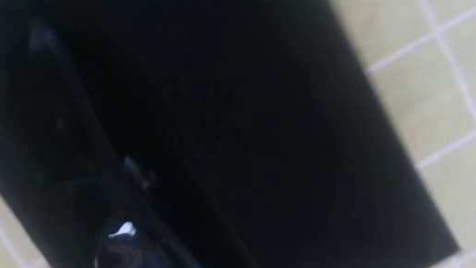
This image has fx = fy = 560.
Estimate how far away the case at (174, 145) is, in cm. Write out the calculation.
Physical span ≈ 12.7 cm
Edge pixels: (25, 230), (351, 46)
Span in pixels = √((351 − 25)² + (230 − 46)²) = 374 px
Depth = focal length × physical span / span in pixels = 560 × 12.7 / 374 = 19.0 cm
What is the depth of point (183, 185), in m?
0.196
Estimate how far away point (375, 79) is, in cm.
25.2
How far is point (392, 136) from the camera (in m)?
0.200
